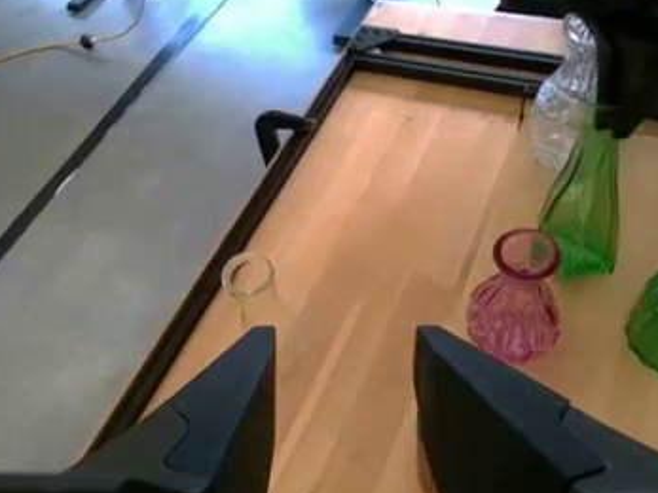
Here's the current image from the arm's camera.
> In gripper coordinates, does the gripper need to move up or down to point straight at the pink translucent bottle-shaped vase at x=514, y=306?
down
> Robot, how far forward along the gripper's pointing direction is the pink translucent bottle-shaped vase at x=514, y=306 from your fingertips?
252 mm
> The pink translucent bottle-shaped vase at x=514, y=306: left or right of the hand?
right
